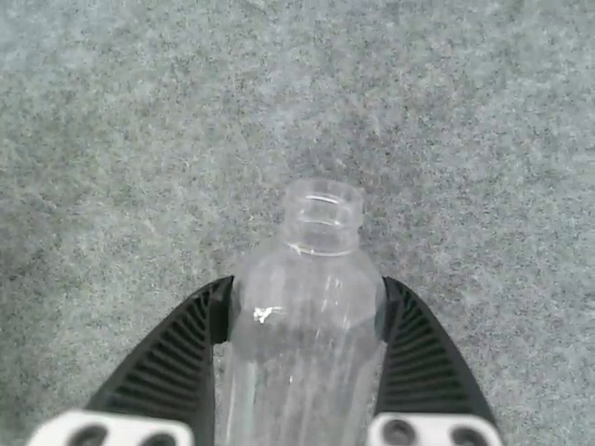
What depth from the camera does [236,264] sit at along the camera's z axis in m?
0.213

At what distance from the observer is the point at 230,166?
22.1cm

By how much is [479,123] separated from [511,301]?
94 mm

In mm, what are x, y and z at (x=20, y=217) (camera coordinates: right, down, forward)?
(-148, -3, 219)

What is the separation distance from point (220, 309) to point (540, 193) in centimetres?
18.0

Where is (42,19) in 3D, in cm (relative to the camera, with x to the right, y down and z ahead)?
(-14.9, -11.6, 23.6)

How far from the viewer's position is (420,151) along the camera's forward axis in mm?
222

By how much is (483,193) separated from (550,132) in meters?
0.050

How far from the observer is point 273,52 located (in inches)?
9.11

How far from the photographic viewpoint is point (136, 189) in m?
0.220

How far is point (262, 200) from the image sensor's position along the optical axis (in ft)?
0.716

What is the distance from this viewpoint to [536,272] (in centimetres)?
21.2

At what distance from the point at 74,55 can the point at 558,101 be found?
265 mm

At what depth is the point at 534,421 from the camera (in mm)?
201

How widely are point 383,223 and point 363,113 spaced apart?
0.060m

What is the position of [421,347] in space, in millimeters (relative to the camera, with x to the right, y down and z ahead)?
(28, 30, 102)

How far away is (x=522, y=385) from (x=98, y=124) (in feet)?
0.834

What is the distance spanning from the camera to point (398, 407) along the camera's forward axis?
0.285 feet
